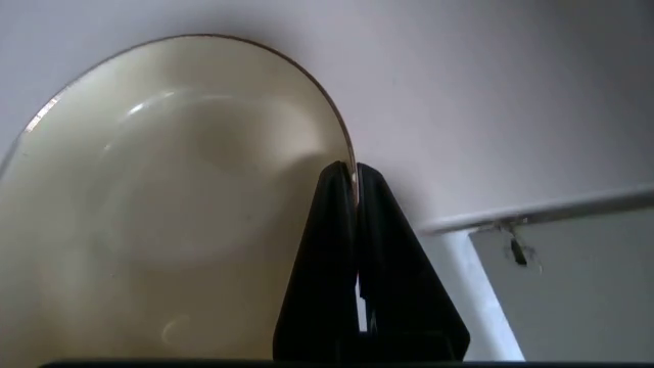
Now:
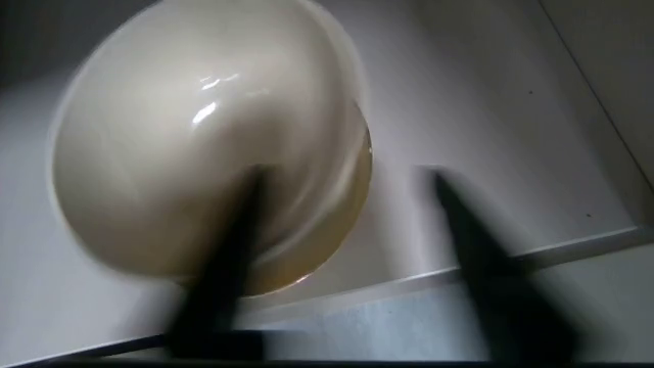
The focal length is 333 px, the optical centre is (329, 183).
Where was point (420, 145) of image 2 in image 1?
[440, 59]
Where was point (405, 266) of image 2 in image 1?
[413, 210]
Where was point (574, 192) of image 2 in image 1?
[629, 128]
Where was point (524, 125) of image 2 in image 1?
[574, 41]
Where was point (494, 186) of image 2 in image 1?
[530, 116]
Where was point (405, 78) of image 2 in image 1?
out of view
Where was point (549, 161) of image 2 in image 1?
[601, 88]
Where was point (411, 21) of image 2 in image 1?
out of view
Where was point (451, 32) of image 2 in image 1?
out of view
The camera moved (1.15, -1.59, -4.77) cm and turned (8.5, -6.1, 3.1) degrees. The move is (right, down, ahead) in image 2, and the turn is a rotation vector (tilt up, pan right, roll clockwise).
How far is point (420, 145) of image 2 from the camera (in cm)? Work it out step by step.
Same point in image 1: (440, 59)
Lens distortion: small
Without the rotation = (440, 59) rotated by (-8.5, 6.1, -3.1) degrees = (469, 102)
Parallax in x = 469 - 420 = 49 px
Pixels from centre = 469 - 329 = 140 px
Depth = (focal length · move right - pixels from centre · move ahead) / parallax = (333 · 1.15 - 140 · (-4.77)) / 49 = (382.95 - (-667.8)) / 49 = 1050.75 / 49 = 21.4 cm
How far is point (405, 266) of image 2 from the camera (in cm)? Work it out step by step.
Same point in image 1: (413, 210)
Lens distortion: small
Without the rotation = (413, 210) rotated by (-8.5, 6.1, -3.1) degrees = (457, 257)
Parallax in x = 457 - 405 = 52 px
Pixels from centre = 457 - 329 = 128 px
Depth = (focal length · move right - pixels from centre · move ahead) / parallax = (333 · 1.15 - 128 · (-4.77)) / 52 = (382.95 - (-610.56)) / 52 = 993.51 / 52 = 19.1 cm
